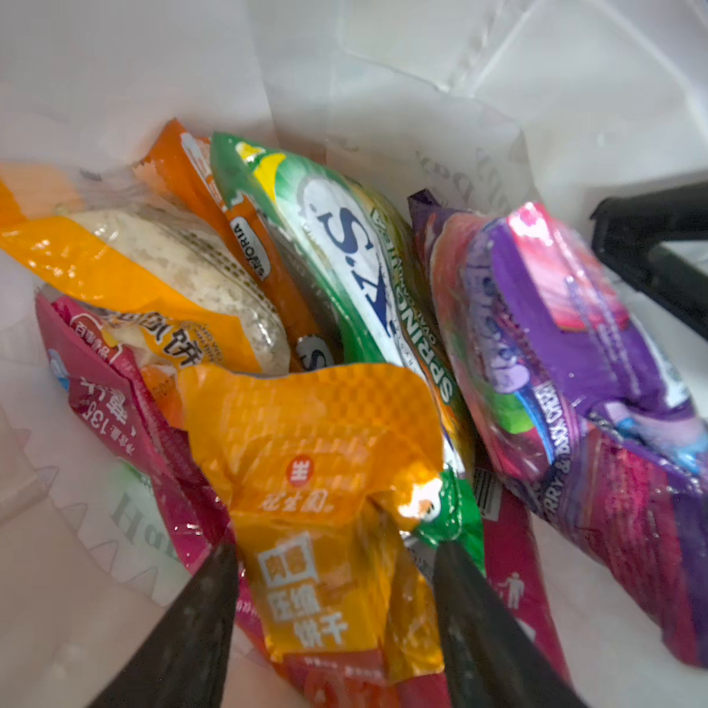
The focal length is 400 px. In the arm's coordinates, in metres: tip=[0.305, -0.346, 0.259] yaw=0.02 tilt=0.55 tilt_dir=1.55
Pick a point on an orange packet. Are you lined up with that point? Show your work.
Orange packet: at (313, 441)
Going straight down, the gripper lands at: (335, 570)
Gap right in the image ≈ -0.004 m
Gap up in the image ≈ 0.029 m
Image right, in the arm's axes = (cos(yaw), sin(yaw)) = (cos(0.02), sin(0.02)) = (1.000, 0.020)
Image up, in the arm's axes = (-sin(yaw), cos(yaw)) = (-0.020, 1.000)
Move = gap right * image right + gap up * image up = -0.004 * (1.000, 0.020) + 0.029 * (-0.020, 1.000) = (-0.005, 0.029) m
New position = tip + move = (0.305, -0.346) + (-0.005, 0.029) = (0.300, -0.317) m
Length of the move = sqrt((-0.005)^2 + 0.029^2) = 0.029 m
Lined up (within 0.02 m)? 0.029 >= 0.02, so no
